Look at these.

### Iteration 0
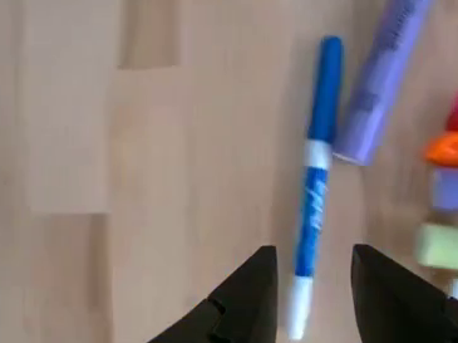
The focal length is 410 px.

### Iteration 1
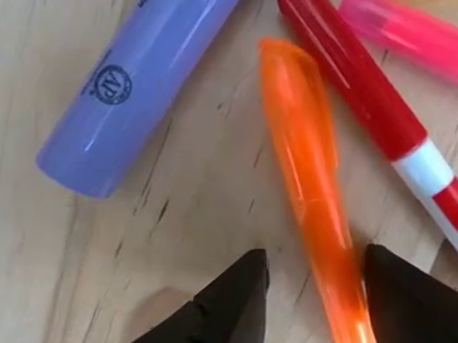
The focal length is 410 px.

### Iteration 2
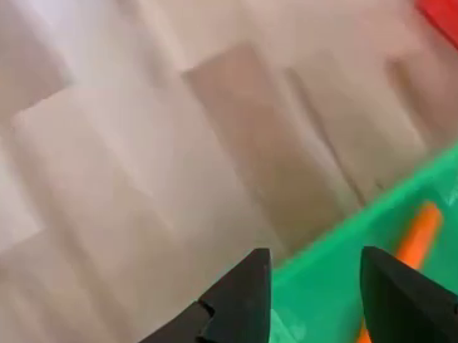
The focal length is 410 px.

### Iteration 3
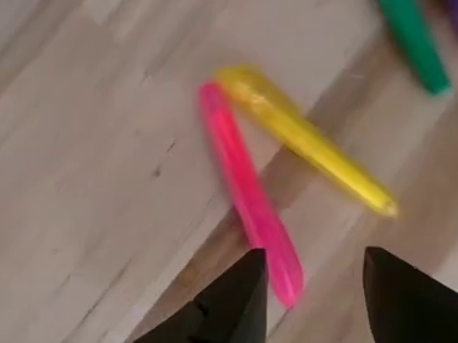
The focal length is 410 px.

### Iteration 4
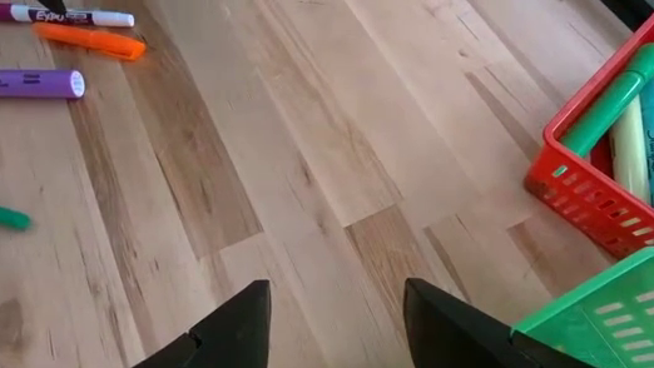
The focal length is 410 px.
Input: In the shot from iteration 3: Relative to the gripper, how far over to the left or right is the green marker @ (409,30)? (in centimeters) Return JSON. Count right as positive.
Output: {"right_cm": 4.0}
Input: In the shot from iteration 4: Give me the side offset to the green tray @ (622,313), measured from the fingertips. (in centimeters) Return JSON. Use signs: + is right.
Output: {"right_cm": 15.4}
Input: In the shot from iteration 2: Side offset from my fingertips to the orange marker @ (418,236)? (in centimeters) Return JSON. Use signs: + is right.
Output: {"right_cm": 5.9}
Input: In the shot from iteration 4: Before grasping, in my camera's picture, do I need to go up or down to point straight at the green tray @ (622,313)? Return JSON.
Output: {"result": "down"}
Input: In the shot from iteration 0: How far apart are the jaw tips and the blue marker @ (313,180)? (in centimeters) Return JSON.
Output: {"result_cm": 7.7}
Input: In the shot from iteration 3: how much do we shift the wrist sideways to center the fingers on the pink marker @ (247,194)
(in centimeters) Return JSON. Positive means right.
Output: {"right_cm": -2.2}
